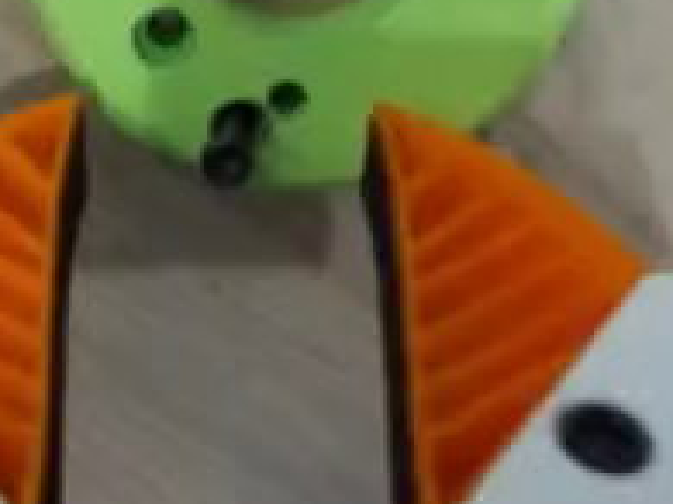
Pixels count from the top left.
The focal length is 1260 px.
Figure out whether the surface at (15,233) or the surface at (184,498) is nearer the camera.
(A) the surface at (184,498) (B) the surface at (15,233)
B
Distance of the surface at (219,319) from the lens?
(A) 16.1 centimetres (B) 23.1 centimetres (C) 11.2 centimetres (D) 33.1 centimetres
B
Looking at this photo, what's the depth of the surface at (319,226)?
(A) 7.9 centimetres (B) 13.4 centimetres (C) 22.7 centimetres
C
